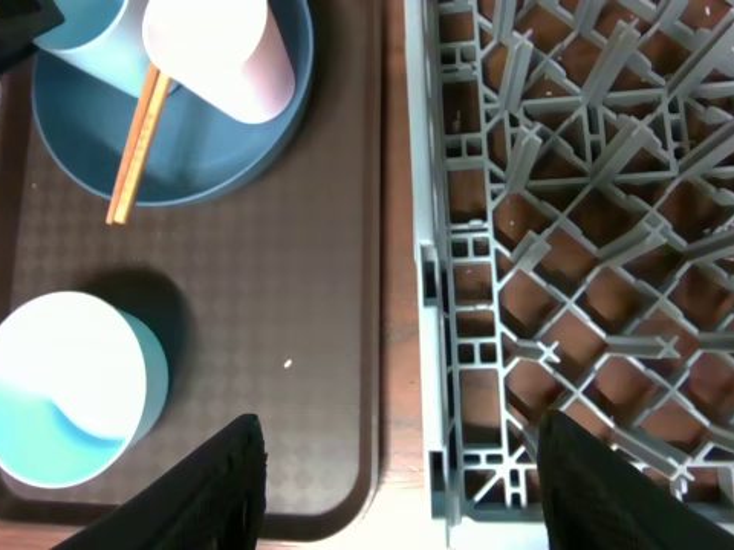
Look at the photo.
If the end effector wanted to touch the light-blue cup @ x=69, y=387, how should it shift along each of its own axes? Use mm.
left 231 mm, then down 150 mm, then forward 213 mm
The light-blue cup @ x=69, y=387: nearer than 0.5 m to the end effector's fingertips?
yep
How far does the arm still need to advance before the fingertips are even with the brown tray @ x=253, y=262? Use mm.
249 mm
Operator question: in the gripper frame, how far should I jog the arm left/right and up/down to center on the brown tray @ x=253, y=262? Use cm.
left 9.8 cm, then down 6.7 cm
